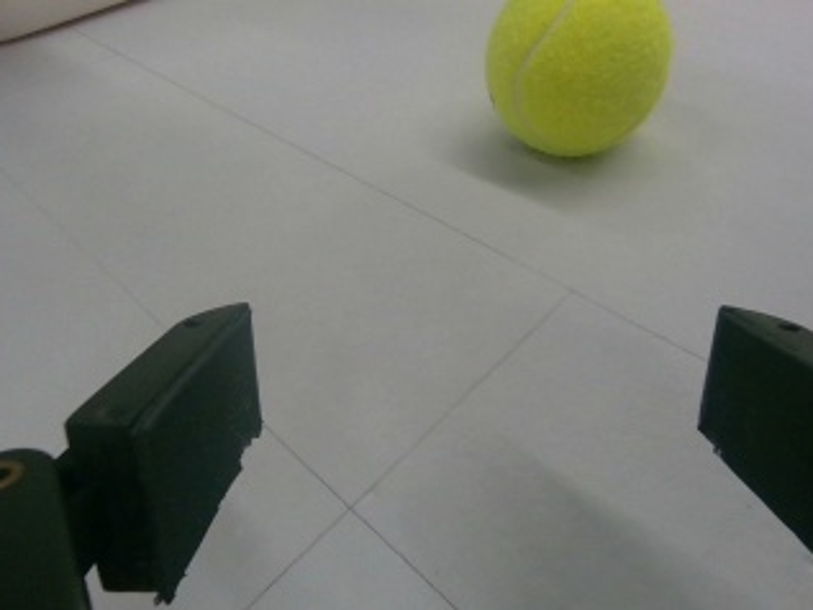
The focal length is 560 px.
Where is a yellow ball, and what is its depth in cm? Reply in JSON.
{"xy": [578, 57], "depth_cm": 18.1}
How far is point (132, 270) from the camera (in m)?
0.191
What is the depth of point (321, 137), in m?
0.247
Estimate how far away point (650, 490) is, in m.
0.129
